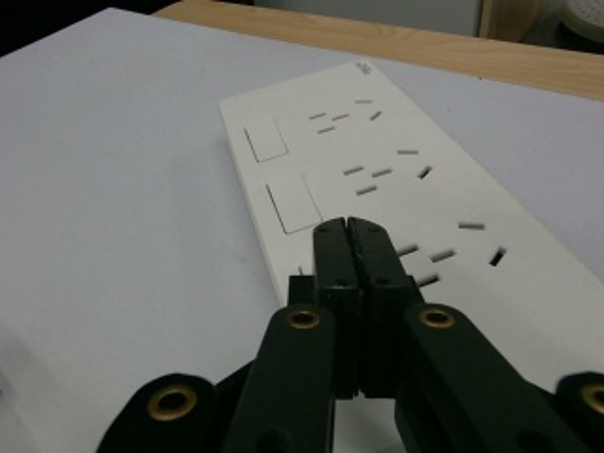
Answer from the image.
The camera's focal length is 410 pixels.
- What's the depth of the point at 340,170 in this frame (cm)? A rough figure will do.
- 16 centimeters
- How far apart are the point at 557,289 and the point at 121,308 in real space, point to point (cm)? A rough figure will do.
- 15 centimeters
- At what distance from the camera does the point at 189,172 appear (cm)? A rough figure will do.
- 22 centimeters
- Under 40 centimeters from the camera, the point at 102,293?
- Yes
